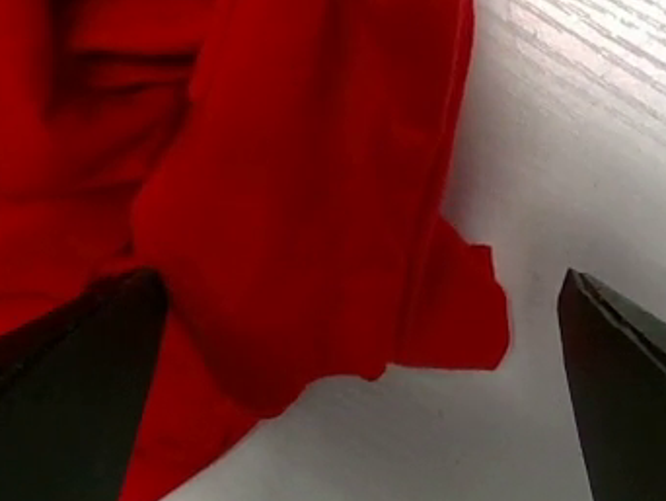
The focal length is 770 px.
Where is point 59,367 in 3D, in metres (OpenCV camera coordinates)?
(-0.038, 0.016, 0.109)

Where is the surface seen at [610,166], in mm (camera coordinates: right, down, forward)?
(64, -19, 170)

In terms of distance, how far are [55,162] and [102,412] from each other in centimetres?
4.7

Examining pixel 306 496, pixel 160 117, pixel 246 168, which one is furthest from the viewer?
pixel 306 496

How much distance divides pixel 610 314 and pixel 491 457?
8.4 cm

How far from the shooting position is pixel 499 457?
19.1 cm

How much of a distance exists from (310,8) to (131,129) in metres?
0.048

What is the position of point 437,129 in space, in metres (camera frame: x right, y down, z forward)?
(0.019, -0.022, 0.140)

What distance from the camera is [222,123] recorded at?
128mm

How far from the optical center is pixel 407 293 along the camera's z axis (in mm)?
159

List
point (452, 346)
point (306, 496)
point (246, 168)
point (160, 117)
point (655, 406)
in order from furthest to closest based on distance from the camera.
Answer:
point (306, 496) > point (452, 346) > point (160, 117) > point (246, 168) > point (655, 406)

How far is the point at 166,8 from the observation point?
5.49 inches

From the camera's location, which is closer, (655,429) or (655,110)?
(655,429)

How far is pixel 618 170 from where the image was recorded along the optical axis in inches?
6.69

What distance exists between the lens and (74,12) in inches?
5.51

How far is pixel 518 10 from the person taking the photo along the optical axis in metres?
0.169

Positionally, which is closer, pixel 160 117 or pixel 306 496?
pixel 160 117

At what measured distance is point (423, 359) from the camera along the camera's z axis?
0.176 meters

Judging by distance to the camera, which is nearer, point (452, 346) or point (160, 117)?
point (160, 117)

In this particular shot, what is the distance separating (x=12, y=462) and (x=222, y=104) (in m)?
0.062

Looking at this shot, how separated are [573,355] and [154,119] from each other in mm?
94

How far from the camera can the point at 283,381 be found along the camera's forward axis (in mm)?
159

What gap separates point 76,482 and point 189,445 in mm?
96
